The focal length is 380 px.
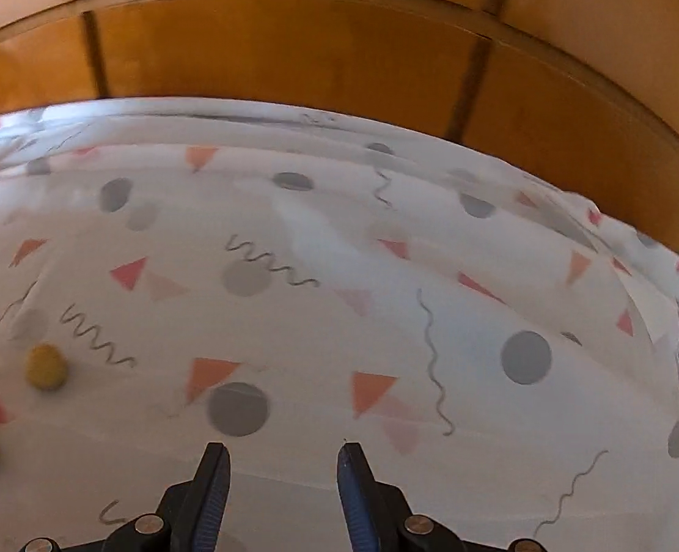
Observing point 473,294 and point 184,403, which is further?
point 473,294

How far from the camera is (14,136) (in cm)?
32.7

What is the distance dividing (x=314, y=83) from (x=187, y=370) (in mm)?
288

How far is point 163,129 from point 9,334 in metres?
0.227

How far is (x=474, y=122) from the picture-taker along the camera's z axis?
0.337 meters

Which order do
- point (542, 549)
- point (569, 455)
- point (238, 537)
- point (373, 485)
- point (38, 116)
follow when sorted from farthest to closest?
1. point (38, 116)
2. point (569, 455)
3. point (238, 537)
4. point (373, 485)
5. point (542, 549)

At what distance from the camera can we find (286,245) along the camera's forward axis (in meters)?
0.246

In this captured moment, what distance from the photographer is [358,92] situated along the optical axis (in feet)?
1.099

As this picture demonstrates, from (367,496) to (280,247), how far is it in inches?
7.27

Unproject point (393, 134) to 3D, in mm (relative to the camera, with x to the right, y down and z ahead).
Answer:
(55, -138, 346)

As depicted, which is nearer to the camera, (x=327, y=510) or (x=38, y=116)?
(x=327, y=510)

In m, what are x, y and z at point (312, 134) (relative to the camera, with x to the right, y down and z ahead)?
(-0.021, -0.132, 0.331)

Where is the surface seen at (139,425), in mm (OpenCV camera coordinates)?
(-96, 70, 152)

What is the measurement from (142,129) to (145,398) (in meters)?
0.268

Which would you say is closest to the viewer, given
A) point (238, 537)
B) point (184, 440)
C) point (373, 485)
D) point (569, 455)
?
point (373, 485)

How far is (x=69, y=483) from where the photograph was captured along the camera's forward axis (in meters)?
0.123

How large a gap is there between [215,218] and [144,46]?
0.775 ft

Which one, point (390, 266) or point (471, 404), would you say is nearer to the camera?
point (471, 404)

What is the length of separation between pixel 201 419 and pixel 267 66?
1.042 ft

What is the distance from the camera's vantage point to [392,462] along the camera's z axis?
0.164m

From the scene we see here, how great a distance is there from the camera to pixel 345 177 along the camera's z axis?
0.867ft

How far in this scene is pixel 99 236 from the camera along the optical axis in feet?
0.757

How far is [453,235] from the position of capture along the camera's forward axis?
26.2 cm
